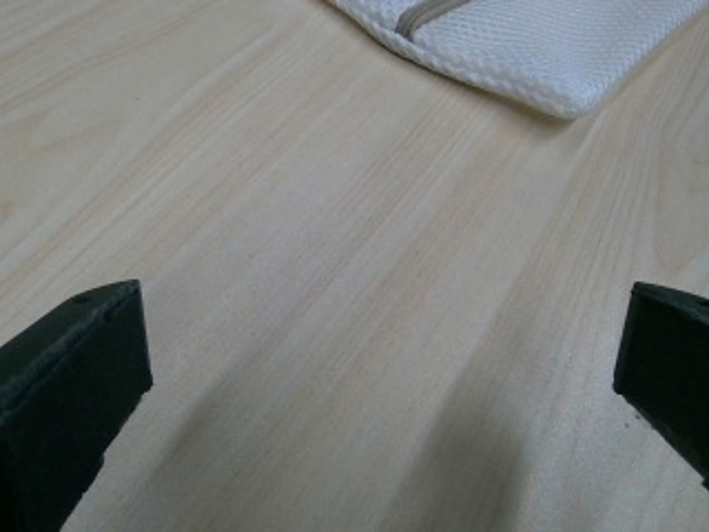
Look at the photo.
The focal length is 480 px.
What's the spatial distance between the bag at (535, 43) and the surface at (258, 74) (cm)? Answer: 11.0
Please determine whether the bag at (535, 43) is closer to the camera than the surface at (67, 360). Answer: no
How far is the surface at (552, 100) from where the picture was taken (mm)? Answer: 171
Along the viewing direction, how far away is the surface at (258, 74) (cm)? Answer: 17.1
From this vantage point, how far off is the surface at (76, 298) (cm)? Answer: 7.8
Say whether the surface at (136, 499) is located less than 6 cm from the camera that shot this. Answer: no
